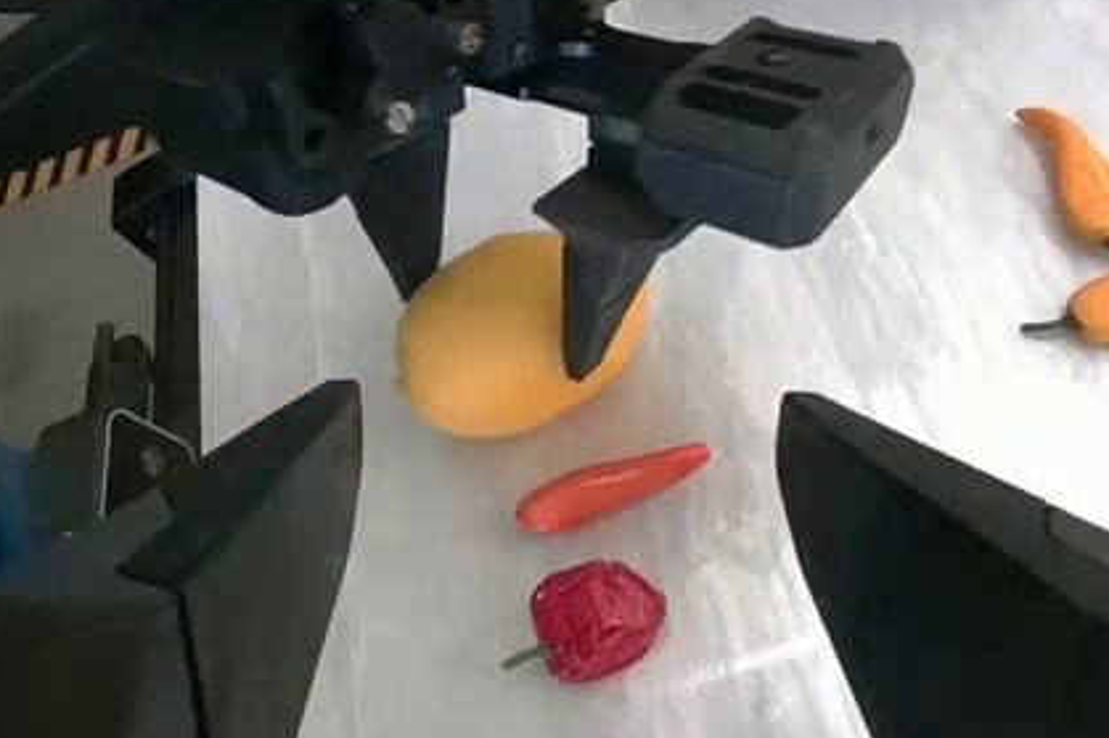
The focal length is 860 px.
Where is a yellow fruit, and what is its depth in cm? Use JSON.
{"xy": [485, 382], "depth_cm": 23.7}
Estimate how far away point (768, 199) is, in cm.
16.5
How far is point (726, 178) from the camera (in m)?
0.168
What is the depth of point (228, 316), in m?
0.325
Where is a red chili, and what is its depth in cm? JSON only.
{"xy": [596, 607], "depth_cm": 22.1}
